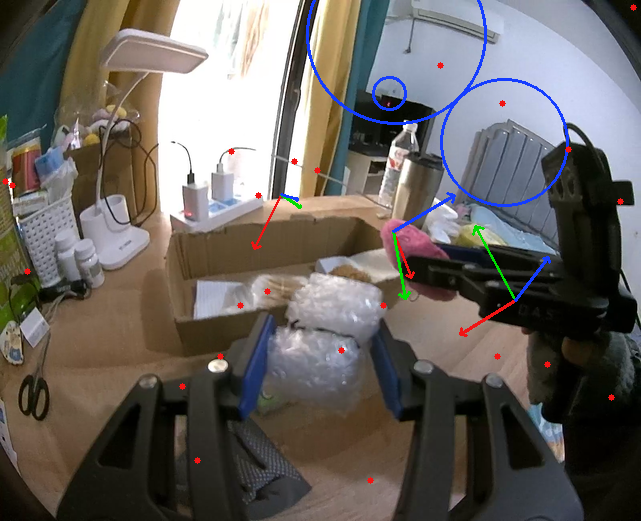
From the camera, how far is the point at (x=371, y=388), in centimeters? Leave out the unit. 21.1
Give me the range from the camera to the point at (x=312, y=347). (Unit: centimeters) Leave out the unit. 9.4
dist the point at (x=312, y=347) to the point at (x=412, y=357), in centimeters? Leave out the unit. 3.9
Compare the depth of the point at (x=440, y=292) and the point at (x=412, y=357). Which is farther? point at (x=440, y=292)
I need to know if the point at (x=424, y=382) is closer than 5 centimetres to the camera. no
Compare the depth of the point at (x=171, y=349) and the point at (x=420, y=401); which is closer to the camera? point at (x=420, y=401)
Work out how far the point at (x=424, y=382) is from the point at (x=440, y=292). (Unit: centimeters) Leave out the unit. 10.4
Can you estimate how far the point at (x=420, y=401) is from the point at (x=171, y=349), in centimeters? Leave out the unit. 23.3
